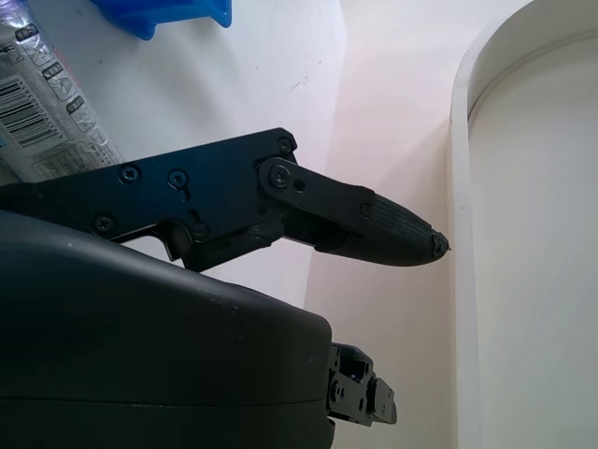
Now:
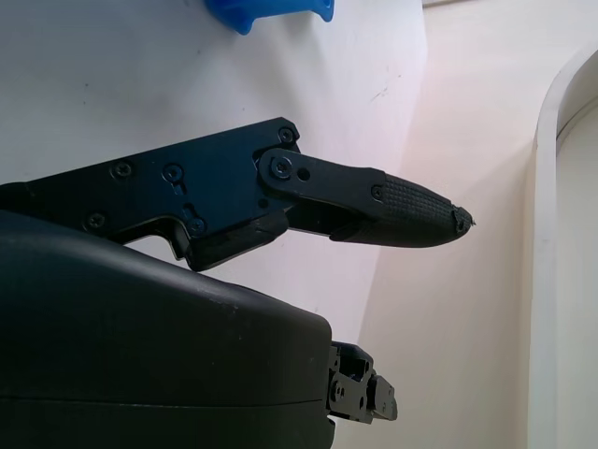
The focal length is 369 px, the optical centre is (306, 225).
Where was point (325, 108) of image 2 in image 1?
[241, 105]
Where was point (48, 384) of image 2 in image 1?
on the gripper
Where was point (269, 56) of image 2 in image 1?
[177, 59]
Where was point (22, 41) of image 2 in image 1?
out of view
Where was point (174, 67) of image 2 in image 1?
[77, 78]
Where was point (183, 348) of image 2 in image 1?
on the gripper
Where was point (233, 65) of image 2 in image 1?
[139, 71]
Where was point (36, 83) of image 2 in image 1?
out of view
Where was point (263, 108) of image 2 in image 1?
[177, 111]
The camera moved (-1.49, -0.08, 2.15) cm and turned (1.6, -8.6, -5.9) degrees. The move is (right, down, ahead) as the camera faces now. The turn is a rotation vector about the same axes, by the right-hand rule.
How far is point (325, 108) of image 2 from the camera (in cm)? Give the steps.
Match in image 1: (241, 105)
Lens distortion: small
Without the rotation = (241, 105) rotated by (-1.6, 8.6, 5.9) degrees = (309, 115)
Disparity in x = 309 - 325 = -16 px
Pixels from centre = 309 - 306 = 3 px
Depth = (focal length × move right - pixels from centre × move ahead) / disparity = (369 × (-1.49) - 3 × 2.15) / (-16) = (-549.81 - 6.45) / (-16) = -556.26 / (-16) = 34.8 cm
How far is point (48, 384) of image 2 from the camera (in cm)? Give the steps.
Match in image 1: it moves with the camera, so can't triangulate
Estimated depth ≈ 4.9 cm
